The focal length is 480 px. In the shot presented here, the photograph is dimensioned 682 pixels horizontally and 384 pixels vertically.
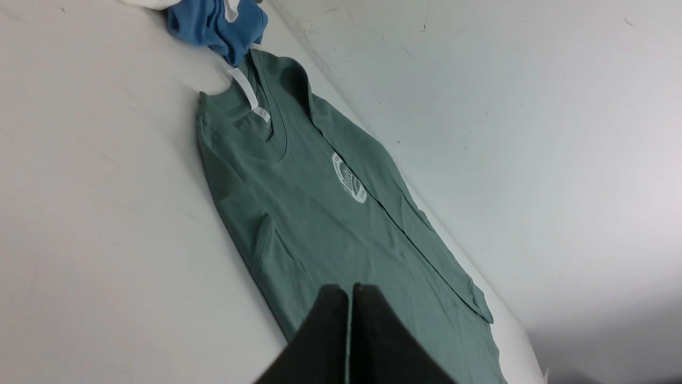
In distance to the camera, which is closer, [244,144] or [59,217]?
[59,217]

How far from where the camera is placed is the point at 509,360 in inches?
39.32

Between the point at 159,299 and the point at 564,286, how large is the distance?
1.066m

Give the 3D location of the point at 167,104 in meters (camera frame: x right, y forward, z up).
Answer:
(-0.144, 0.393, 0.076)

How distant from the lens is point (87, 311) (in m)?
0.247

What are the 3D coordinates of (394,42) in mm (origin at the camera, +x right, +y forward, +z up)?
(84, 795, 257)

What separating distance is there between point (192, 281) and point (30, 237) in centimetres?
10.3

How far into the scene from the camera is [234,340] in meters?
0.326

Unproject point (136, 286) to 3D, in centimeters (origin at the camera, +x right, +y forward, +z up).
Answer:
(-12.0, 28.0, -5.1)

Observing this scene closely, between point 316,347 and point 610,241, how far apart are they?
1.108 meters

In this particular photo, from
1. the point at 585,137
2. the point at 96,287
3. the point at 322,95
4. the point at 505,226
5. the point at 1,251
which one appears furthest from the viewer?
the point at 505,226

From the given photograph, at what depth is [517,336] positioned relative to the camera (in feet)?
3.839

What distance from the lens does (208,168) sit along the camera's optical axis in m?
0.387

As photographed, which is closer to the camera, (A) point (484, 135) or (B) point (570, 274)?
(A) point (484, 135)

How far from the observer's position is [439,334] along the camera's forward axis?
2.239ft

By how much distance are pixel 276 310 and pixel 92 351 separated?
15.0 centimetres

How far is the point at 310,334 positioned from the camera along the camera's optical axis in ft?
0.294

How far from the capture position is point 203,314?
313 mm

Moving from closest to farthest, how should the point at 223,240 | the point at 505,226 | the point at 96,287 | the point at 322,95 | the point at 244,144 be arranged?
the point at 96,287 → the point at 223,240 → the point at 244,144 → the point at 322,95 → the point at 505,226

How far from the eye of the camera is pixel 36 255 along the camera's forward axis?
23.8 centimetres

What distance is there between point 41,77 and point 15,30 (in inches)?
1.31

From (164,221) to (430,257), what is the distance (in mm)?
562

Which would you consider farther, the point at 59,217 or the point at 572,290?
the point at 572,290
